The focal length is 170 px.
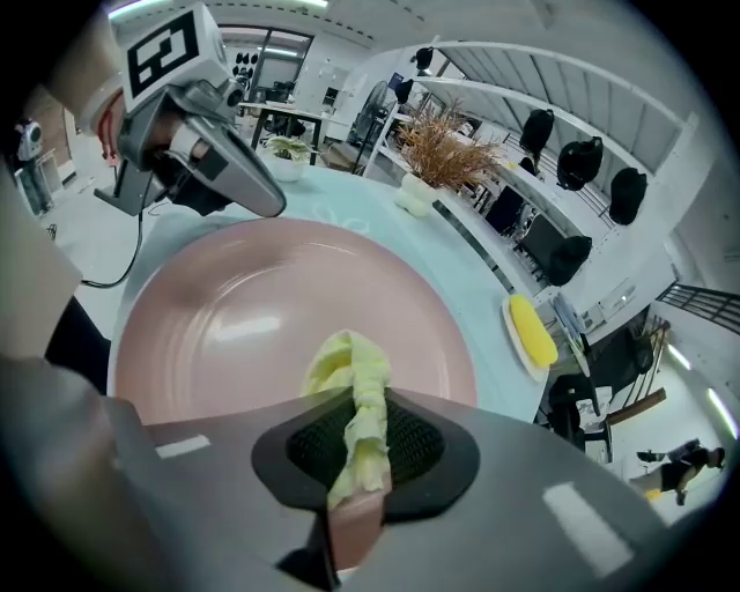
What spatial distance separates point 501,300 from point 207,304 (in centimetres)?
46.5

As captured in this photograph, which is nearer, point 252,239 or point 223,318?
point 223,318

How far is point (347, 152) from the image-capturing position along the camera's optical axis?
2671mm

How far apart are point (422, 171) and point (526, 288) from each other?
2.594 feet

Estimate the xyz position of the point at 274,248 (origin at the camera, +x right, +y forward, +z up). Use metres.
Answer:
(-0.086, 0.143, 0.046)

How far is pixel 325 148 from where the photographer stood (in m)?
2.613

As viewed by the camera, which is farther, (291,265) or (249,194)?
(291,265)

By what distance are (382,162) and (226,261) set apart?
2.836 m

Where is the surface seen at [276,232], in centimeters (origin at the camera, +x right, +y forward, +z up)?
(-8.4, 14.1, 5.9)

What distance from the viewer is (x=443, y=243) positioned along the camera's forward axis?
361mm

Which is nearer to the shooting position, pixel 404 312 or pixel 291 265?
pixel 291 265

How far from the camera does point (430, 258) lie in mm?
292

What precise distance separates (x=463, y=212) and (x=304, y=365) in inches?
47.22

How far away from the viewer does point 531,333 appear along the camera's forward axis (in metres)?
0.245

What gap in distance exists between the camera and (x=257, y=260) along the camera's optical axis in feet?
0.436

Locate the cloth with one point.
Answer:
(352, 375)

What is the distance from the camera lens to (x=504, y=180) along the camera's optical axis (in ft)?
3.216

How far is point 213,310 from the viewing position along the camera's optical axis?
0.335 feet
